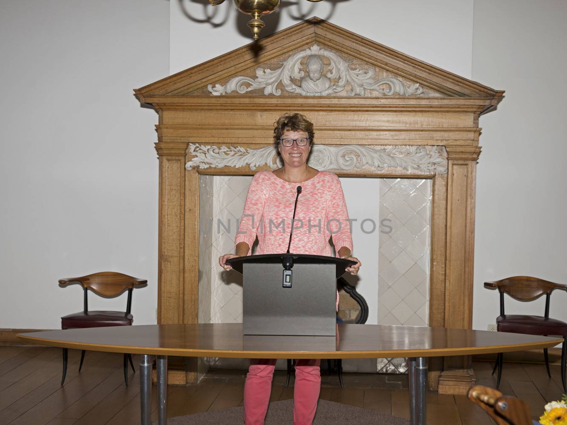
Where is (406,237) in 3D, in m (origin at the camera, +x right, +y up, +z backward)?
(0.90, -0.18, -4.58)

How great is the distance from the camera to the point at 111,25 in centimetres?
532

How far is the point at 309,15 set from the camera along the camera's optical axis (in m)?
4.70

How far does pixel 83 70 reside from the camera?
209 inches

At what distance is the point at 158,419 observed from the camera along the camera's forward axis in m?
2.72

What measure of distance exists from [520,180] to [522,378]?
60.0 inches

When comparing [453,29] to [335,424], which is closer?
[335,424]

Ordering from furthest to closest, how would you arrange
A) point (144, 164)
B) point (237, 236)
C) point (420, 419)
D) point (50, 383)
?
point (144, 164) → point (50, 383) → point (237, 236) → point (420, 419)

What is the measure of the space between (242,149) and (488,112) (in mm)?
2031

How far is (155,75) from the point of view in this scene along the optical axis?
5.25m

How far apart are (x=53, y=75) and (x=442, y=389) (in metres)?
3.96

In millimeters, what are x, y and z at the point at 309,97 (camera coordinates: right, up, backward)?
(177, 775, -4282)

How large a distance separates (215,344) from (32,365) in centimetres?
326

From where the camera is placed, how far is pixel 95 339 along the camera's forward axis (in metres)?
2.24

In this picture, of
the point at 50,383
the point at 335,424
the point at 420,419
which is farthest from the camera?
the point at 50,383

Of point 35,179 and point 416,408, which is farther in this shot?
point 35,179

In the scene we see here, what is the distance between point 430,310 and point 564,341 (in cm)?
97

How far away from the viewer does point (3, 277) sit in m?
5.44

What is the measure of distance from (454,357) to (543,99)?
2.18m

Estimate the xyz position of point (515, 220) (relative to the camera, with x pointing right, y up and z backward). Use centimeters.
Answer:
(184, -7, -499)

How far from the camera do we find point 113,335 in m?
2.36

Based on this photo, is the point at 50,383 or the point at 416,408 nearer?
the point at 416,408

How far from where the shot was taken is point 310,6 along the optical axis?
4721 millimetres
